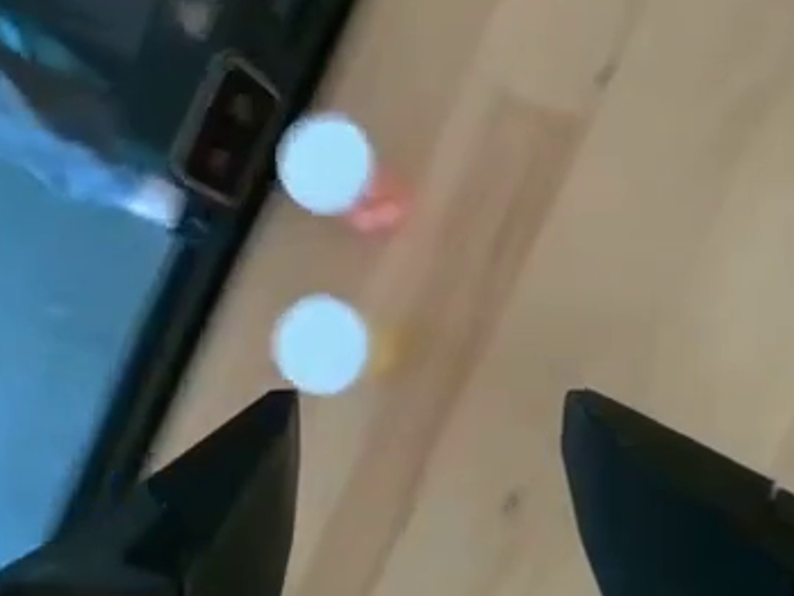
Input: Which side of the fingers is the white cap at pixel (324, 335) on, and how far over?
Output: 21 mm left.
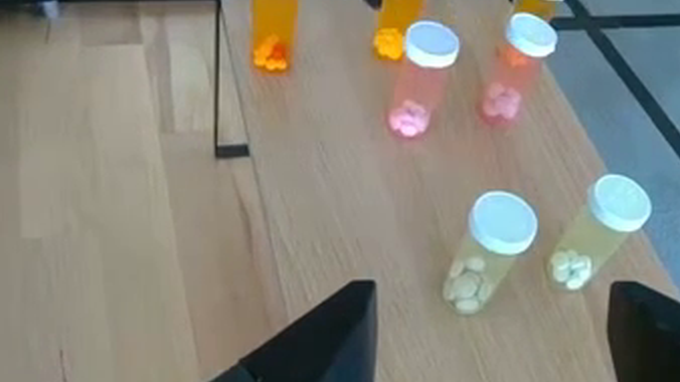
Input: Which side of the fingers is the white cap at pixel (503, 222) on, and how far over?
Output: 21 mm right.
